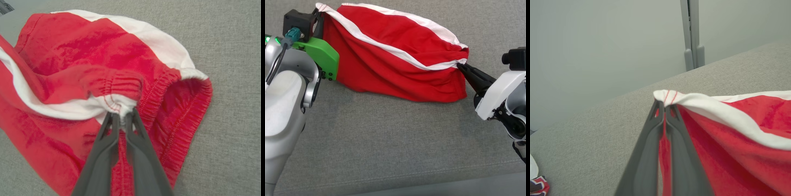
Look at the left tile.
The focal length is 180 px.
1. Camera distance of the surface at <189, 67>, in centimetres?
about 16.8 centimetres
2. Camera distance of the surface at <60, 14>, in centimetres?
about 27.4 centimetres
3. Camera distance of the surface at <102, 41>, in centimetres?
about 22.4 centimetres
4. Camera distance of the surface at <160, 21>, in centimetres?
about 22.5 centimetres
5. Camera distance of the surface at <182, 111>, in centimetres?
about 16.2 centimetres
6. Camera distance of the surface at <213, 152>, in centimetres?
about 14.4 centimetres
